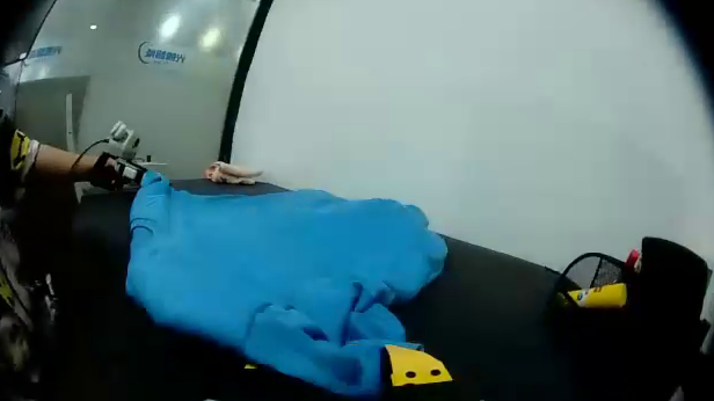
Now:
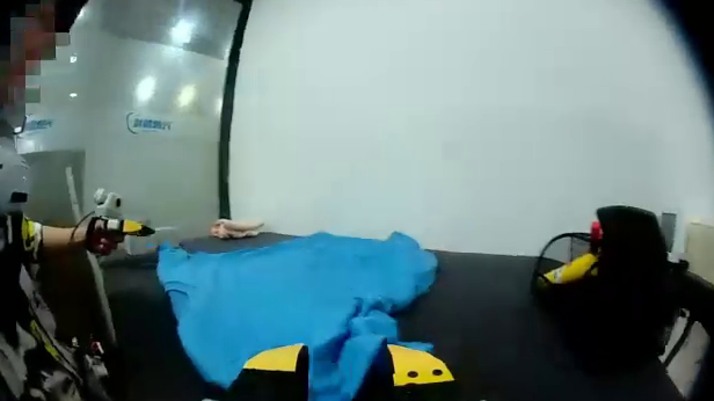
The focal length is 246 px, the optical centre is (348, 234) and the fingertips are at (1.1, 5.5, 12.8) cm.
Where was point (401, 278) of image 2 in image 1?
[406, 262]
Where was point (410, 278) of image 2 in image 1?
[417, 262]
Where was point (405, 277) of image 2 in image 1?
[411, 261]
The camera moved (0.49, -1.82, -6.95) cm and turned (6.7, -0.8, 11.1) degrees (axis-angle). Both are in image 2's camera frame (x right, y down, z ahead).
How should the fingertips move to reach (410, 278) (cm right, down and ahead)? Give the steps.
Match in image 1: (417, 262)
Lens distortion: small
Without the rotation = (417, 262) rotated by (-6.7, 0.8, -11.1) degrees = (429, 277)
Shift in x = 429 - 410 = 19 px
Pixels from centre = 429 - 348 = 81 px
Depth = (focal length * move right - pixels from centre * move ahead) / shift = (246 * 0.49 - 81 * (-6.95)) / 19 = (120.54 - (-562.95)) / 19 = 683.49 / 19 = 36.0 cm
Right of the camera: about 9.4 cm
Down from the camera: about 6.8 cm
From the fingertips = (right, down, depth) - fingertips = (9.4, 6.8, 36.0) - (1.1, 5.5, 12.8) = (8.3, 1.3, 23.2) cm
If I closed now, would that point be between the fingertips? no
